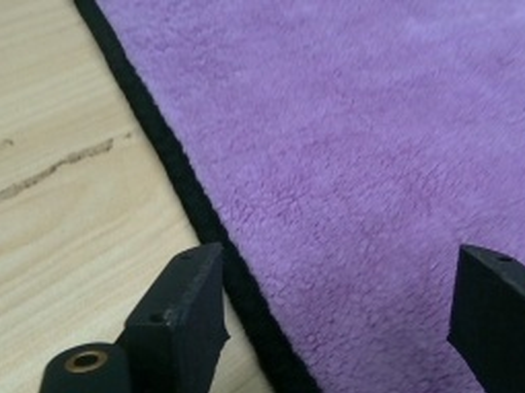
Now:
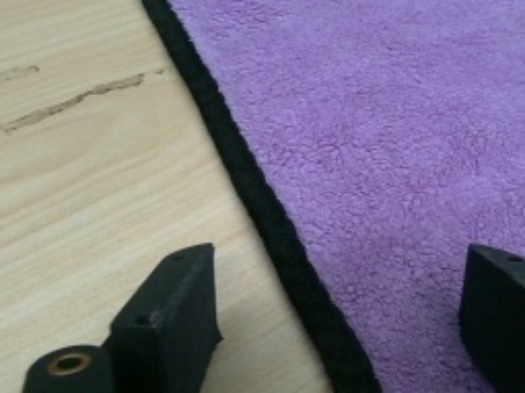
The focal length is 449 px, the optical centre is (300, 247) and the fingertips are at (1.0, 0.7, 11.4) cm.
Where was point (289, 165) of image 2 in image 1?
[250, 221]
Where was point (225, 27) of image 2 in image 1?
[187, 86]
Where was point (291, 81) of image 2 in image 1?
[251, 136]
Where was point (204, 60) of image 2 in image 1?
[168, 122]
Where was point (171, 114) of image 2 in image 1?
[140, 177]
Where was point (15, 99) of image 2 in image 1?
out of view
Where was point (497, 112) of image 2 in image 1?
[446, 152]
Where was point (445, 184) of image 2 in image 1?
[398, 227]
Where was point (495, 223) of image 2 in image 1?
[446, 263]
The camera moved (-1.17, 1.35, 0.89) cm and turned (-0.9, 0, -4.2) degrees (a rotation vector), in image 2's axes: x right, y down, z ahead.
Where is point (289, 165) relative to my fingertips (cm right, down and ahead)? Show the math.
In image 1: (250, 221)
Lens distortion: small
With the camera's turn undone = (250, 221) rotated by (0.9, 0, 4.2) degrees = (252, 210)
Shift in y = 210 - 165 = 45 px
Pixels from centre = 210 - 247 = -37 px
Depth = (focal length * move down - pixels from centre * move ahead) / shift = (449 * 1.35 - (-37) * 0.89) / 45 = (606.15 - (-32.93)) / 45 = 639.08 / 45 = 14.2 cm
Right of the camera = (x - centre x) * depth / focal length = (289 - 300) * 14.2 / 449 = -0.3 cm
Down from the camera = (y - centre y) * depth / focal length = (165 - 247) * 14.2 / 449 = -2.6 cm
Offset = (right, down, depth) - fingertips = (-0.3, -2.6, 14.2) - (1.0, 0.7, 11.4) = (-1.3, -3.3, 2.8) cm
Between the fingers? no
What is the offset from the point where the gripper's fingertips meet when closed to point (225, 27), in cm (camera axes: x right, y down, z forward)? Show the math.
In image 1: (187, 86)
Lens distortion: small
With the camera's turn undone = (187, 86) rotated by (0.9, 0, 4.2) degrees = (199, 70)
Shift in y = 70 - 27 = 43 px
Pixels from centre = 70 - 247 = -177 px
Depth = (focal length * move down - pixels from centre * move ahead) / shift = (449 * 1.35 - (-177) * 0.89) / 43 = (606.15 - (-157.53)) / 43 = 763.68 / 43 = 17.8 cm
Right of the camera = (x - centre x) * depth / focal length = (225 - 300) * 17.8 / 449 = -3.0 cm
Down from the camera = (y - centre y) * depth / focal length = (27 - 247) * 17.8 / 449 = -8.7 cm
Offset = (right, down, depth) - fingertips = (-3.0, -8.7, 17.8) - (1.0, 0.7, 11.4) = (-4.0, -9.4, 6.4) cm
Between the fingers? no
